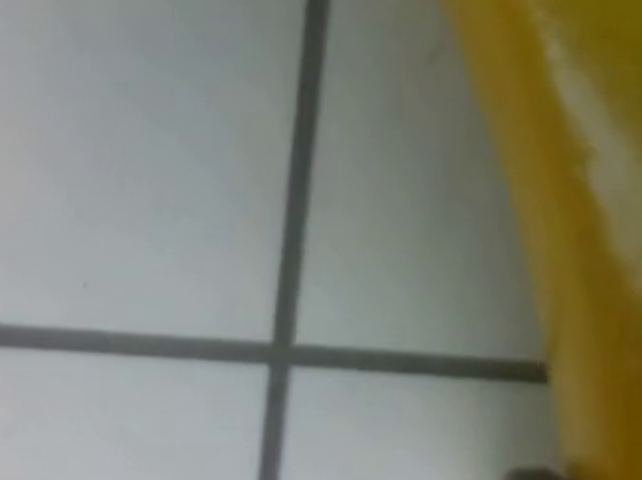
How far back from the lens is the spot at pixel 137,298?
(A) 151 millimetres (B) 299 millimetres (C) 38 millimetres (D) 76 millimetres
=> (A) 151 millimetres
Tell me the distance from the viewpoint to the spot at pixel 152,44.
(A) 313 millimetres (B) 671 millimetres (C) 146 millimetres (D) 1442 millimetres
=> (C) 146 millimetres
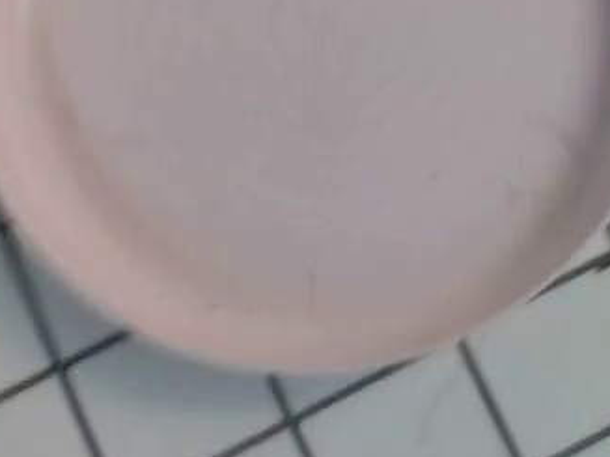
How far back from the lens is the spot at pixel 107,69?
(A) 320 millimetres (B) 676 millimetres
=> (A) 320 millimetres
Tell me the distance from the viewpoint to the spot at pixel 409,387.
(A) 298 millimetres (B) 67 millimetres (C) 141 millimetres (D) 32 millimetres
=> (A) 298 millimetres
